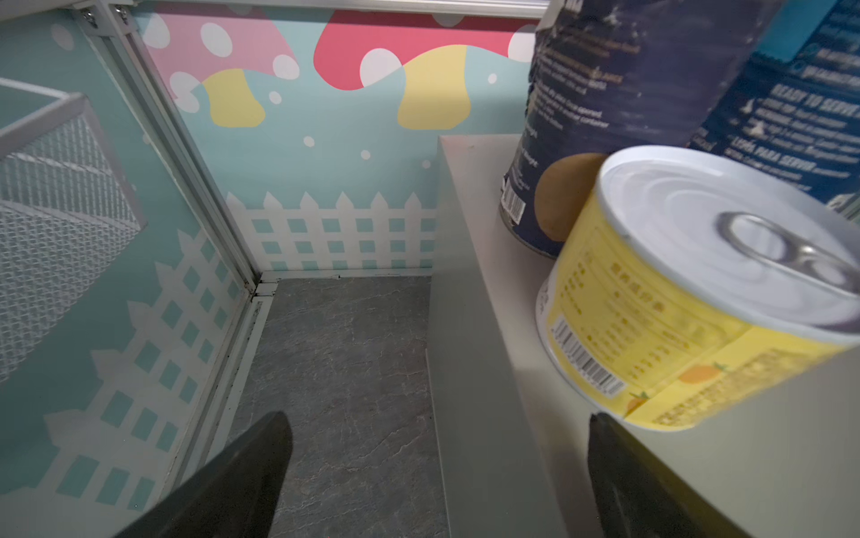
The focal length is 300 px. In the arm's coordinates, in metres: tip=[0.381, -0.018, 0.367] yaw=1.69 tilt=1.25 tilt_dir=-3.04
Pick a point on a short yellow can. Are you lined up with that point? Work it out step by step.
Short yellow can: pixel (698, 288)
Going straight down, the gripper lands: below the picture
Gap right in the picture: about 0.060 m
Gap up in the picture: about 0.014 m
Picture right, in the arm's axes = (cos(yaw), sin(yaw)) = (cos(1.69), sin(1.69)) = (-0.119, 0.993)
Picture up, in the arm's axes = (-sin(yaw), cos(yaw)) = (-0.993, -0.119)
Move = gap right * picture right + gap up * picture up = 0.060 * (-0.119, 0.993) + 0.014 * (-0.993, -0.119) = (-0.021, 0.058) m
Goal = tip + move = (0.381, -0.018) + (-0.021, 0.058) = (0.360, 0.040) m
Distance to move = sqrt((-0.021)^2 + 0.058^2) = 0.062 m
Lined up (within 0.02 m)? 0.062 >= 0.02, so no
